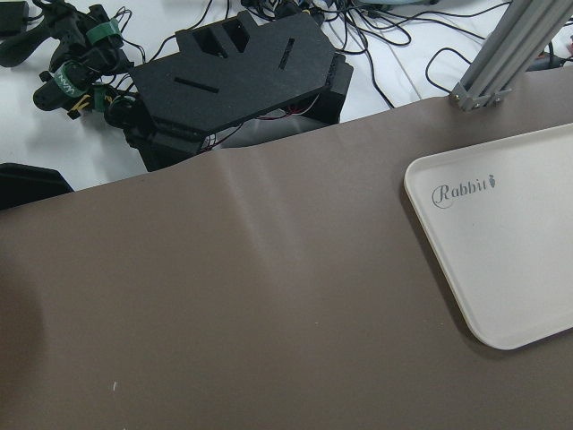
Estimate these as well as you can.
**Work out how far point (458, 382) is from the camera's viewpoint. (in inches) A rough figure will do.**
Its depth is about 15 in.

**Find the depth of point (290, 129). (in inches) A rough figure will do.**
Estimated at 24 in.

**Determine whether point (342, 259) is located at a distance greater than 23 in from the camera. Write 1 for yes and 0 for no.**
0

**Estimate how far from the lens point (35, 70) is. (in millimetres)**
Its depth is about 615 mm.

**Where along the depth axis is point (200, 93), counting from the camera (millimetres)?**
Estimated at 473 mm.

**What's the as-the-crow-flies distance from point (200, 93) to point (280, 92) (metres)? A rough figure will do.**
Around 0.09 m.

